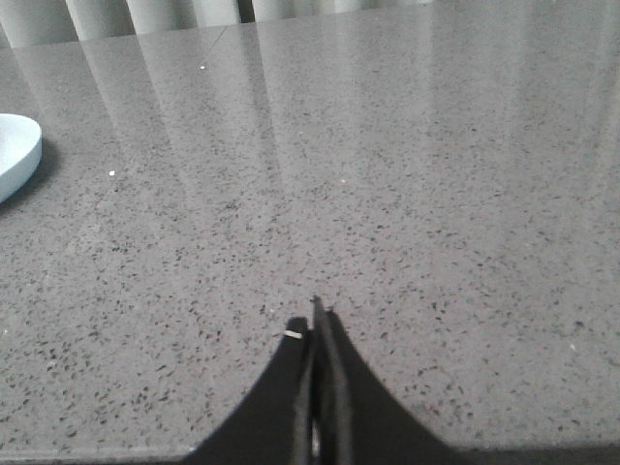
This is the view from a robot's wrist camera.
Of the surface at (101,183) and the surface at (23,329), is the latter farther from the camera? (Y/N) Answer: N
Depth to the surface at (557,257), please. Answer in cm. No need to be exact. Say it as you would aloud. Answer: Twenty-one centimetres
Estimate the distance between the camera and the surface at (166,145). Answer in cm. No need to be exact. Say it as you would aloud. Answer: Thirty-five centimetres
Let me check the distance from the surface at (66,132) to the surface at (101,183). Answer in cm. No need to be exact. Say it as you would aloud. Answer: Twelve centimetres
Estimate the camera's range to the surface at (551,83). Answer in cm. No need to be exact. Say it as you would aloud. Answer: Thirty-seven centimetres
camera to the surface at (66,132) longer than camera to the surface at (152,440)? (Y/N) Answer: Y
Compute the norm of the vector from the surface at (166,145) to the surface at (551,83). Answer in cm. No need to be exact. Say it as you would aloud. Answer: Twenty-nine centimetres
